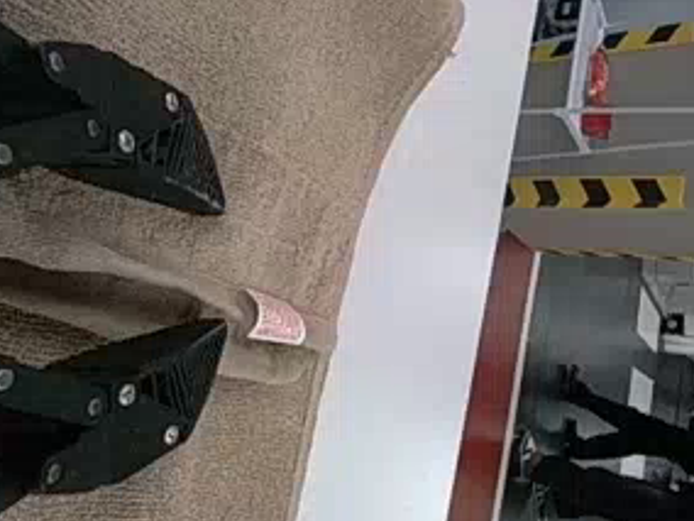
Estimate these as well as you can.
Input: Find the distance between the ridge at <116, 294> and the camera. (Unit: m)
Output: 0.192 meters.
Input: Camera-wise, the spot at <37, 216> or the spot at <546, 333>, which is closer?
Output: The spot at <37, 216>.
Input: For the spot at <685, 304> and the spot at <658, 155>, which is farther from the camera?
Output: The spot at <685, 304>.
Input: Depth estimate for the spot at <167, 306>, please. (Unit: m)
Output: 0.203 meters.
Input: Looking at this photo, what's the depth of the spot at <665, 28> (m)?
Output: 1.899 meters.
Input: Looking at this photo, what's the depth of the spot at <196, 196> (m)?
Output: 0.193 meters.
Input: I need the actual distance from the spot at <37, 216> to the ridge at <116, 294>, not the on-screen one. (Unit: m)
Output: 0.034 meters.
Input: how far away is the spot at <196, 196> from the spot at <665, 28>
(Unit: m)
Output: 2.299 meters.
